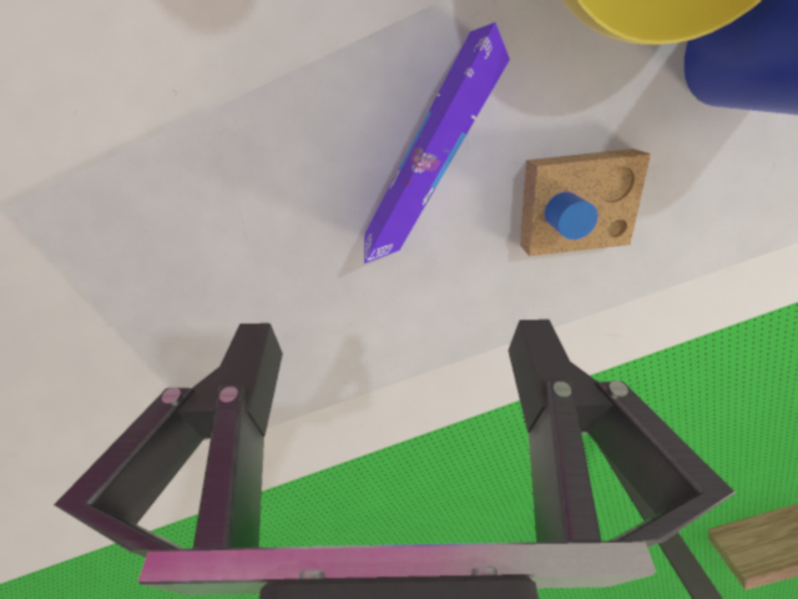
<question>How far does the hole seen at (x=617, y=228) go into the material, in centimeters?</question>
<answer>~0.5 cm</answer>
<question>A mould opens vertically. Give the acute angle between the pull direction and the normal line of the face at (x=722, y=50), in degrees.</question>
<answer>~90 degrees</answer>
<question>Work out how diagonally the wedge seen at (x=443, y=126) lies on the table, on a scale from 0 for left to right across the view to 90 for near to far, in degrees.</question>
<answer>~61 degrees</answer>
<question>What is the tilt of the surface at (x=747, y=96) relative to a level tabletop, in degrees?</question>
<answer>~90 degrees</answer>
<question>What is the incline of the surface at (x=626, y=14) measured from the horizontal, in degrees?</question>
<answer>~50 degrees</answer>
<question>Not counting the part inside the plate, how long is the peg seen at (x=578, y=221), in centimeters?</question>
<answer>~2.2 cm</answer>
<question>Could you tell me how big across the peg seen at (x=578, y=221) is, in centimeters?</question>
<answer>~2.3 cm</answer>
